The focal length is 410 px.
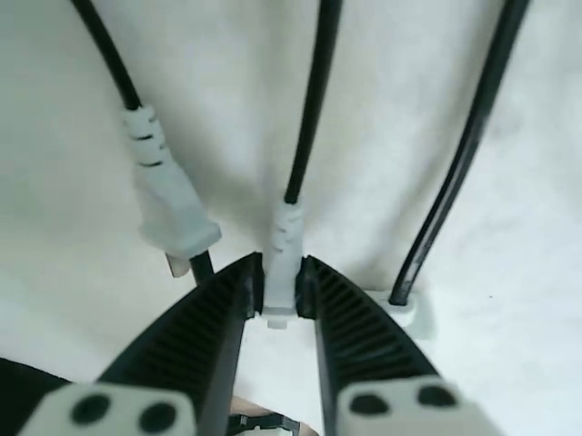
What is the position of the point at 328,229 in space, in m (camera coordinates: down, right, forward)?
(0.003, 0.009, 0.122)

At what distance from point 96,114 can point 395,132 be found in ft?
0.241

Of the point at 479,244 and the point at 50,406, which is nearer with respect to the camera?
the point at 50,406

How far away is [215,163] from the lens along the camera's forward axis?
4.30 inches

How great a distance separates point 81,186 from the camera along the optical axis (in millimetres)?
121

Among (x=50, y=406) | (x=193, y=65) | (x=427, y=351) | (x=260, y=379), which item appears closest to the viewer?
(x=50, y=406)

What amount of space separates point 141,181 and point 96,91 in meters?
0.023

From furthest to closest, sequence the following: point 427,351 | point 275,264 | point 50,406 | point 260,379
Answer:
point 260,379, point 427,351, point 275,264, point 50,406

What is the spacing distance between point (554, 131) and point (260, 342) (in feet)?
0.438

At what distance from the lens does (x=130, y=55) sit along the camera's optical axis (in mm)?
91

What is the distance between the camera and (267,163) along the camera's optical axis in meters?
0.107

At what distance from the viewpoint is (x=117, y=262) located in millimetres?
146

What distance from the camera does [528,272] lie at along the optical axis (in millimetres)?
126

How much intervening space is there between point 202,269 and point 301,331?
0.067 metres

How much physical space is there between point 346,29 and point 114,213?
8.9 centimetres

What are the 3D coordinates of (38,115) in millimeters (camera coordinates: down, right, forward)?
(-26, -67, 105)

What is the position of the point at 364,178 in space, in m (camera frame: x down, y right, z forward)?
(-0.010, 0.017, 0.107)

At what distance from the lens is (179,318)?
99 mm

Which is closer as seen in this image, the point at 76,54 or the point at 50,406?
the point at 50,406

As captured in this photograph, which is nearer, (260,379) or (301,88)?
(301,88)

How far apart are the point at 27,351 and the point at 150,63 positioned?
190 mm

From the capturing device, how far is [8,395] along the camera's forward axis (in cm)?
21.8

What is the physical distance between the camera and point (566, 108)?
0.089 m
